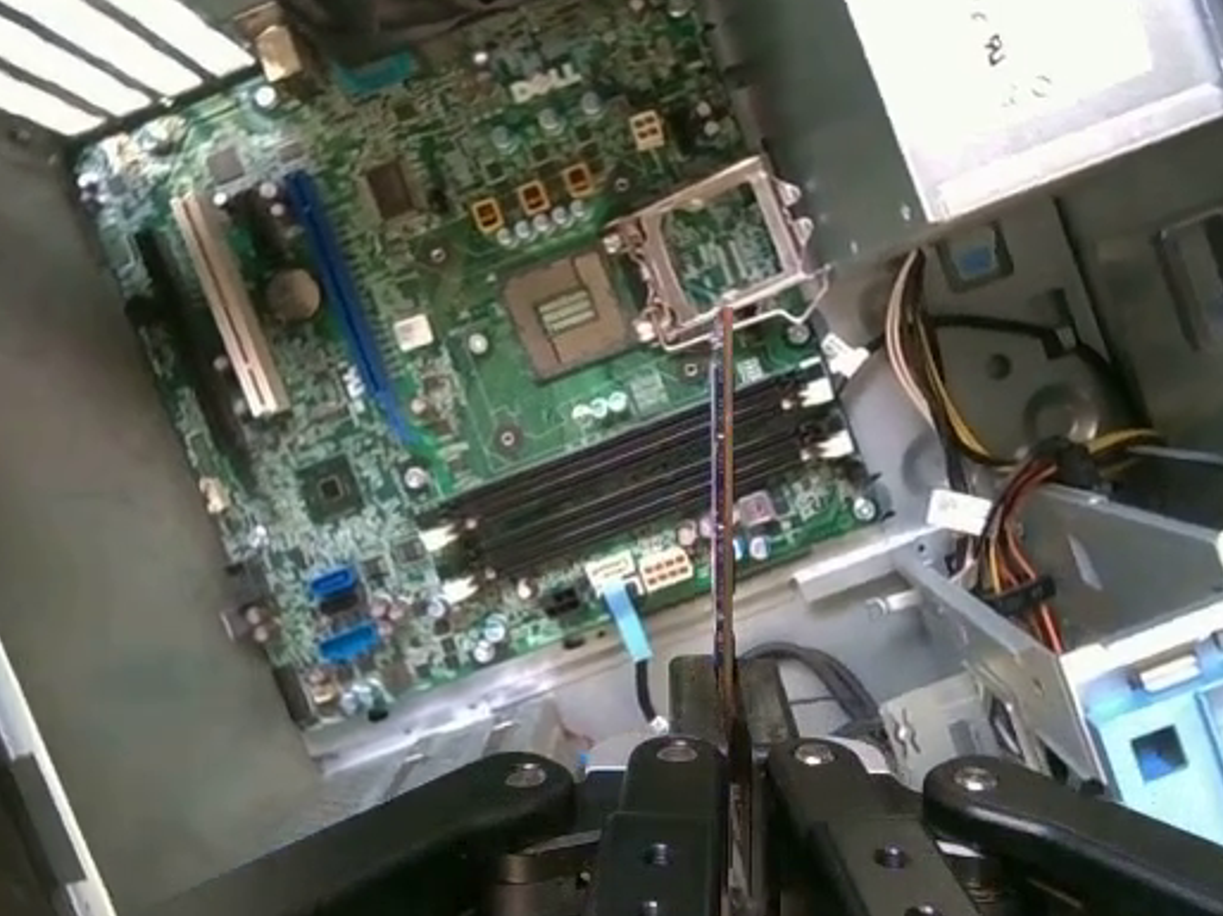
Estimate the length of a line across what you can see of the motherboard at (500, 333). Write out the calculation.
Actual span: about 25.0 cm
Edge pixels: (186, 443), (806, 228)
Span in the image = sqrt((806 - 186)^2 + (443 - 228)^2) = 656 px
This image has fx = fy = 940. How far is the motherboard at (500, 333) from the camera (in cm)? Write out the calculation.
Distance from the camera = focal length * actual span / span in the image = 940 * 25.0 / 656 = 35.8 cm
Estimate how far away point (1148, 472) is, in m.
0.295
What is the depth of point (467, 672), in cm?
37.0
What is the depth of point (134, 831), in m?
0.269
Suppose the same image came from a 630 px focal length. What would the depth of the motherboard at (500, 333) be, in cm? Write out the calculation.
Distance from the camera = focal length * actual span / span in the image = 630 * 25.0 / 656 = 24.0 cm
